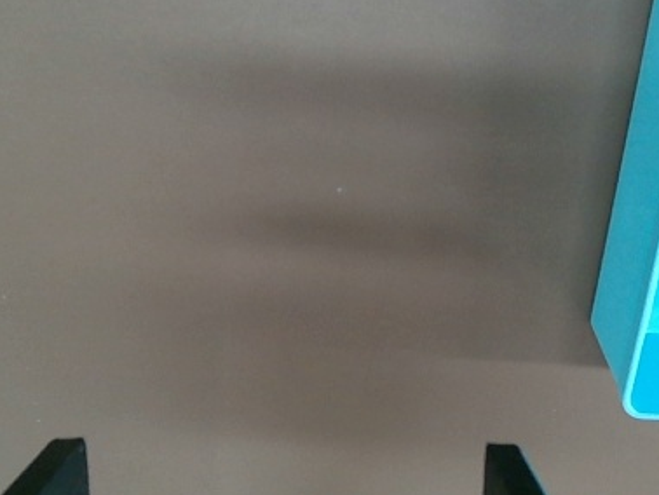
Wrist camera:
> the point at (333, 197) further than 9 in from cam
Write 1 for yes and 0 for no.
1
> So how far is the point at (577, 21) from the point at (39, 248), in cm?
Somewhere around 42.9 cm.
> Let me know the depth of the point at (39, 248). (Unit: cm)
It's roughly 52.5 cm from the lens.
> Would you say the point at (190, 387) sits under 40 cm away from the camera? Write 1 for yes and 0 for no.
0
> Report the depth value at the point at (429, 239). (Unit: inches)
Approximately 20.0 in.
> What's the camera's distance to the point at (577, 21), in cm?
Close to 44.5 cm.
